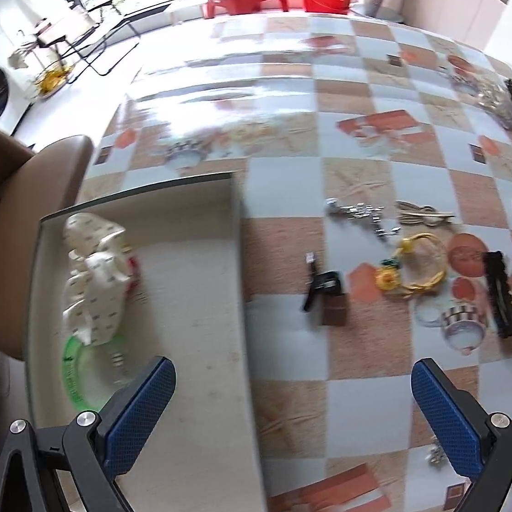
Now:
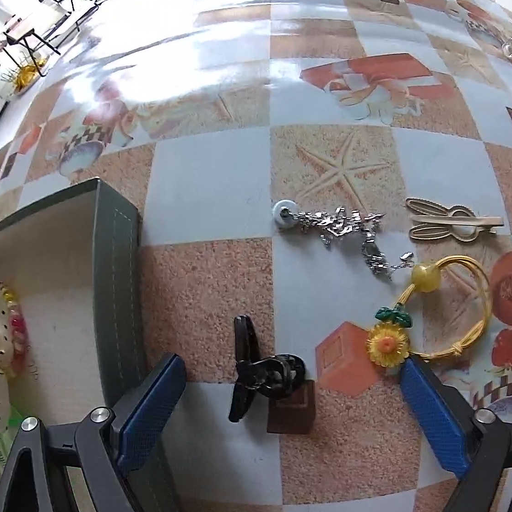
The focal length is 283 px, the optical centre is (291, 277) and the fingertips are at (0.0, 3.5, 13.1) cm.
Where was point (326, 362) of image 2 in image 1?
[353, 283]
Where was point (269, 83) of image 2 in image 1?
[317, 129]
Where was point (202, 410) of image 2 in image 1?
[279, 312]
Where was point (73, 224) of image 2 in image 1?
[197, 199]
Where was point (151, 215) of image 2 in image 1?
[251, 200]
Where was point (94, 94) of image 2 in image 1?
[186, 115]
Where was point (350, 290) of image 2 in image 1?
[365, 247]
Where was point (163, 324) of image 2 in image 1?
[259, 260]
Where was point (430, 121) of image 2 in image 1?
[413, 157]
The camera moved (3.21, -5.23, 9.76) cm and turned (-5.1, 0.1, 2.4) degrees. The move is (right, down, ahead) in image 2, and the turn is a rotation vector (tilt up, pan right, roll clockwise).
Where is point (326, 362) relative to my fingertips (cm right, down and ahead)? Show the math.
In image 1: (353, 283)
Lens distortion: small
Without the rotation = (353, 283) rotated by (5.1, -0.1, -2.4) degrees = (352, 255)
Parallax in y = 255 - 362 = -107 px
Pixels from centre = 255 - 277 = -22 px
Depth = (focal length * move down - pixels from centre * move ahead) / parallax = (283 * (-5.23) - (-22) * 9.76) / (-107) = (-1480.09 - (-214.72)) / (-107) = -1265.37 / (-107) = 11.8 cm
Right of the camera = (x - centre x) * depth / focal length = (326 - 291) * 11.8 / 283 = 1.5 cm
Down from the camera = (y - centre y) * depth / focal length = (362 - 277) * 11.8 / 283 = 3.5 cm
Offset = (right, down, depth) - fingertips = (1.5, 3.5, 11.8) - (0.0, 3.5, 13.1) = (1.5, 0.0, -1.3) cm
Would closing now pinch that exact spot? yes
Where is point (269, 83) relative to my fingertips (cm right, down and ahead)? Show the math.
In image 1: (317, 129)
Lens distortion: too large to triangulate
Depth by eye ~ 14.1 cm
Right of the camera ~ -1.4 cm
Down from the camera ~ -11.7 cm
Offset = (right, down, depth) - fingertips = (-1.4, -11.7, 14.1) - (0.0, 3.5, 13.1) = (-1.4, -15.2, 1.0) cm
Would closing now pinch that exact spot? no
